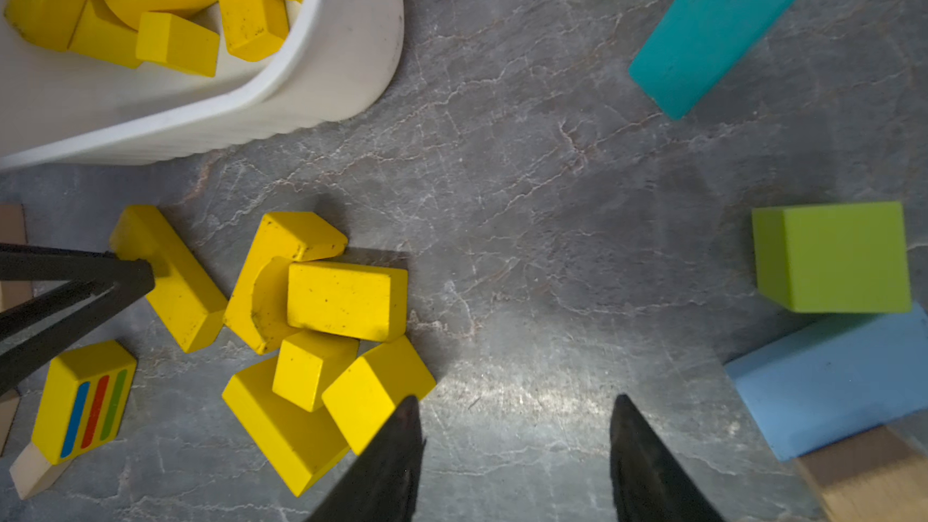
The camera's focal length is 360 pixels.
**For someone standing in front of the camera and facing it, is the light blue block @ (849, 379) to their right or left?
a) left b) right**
a

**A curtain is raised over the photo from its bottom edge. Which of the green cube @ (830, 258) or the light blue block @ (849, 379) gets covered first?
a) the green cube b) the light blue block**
b

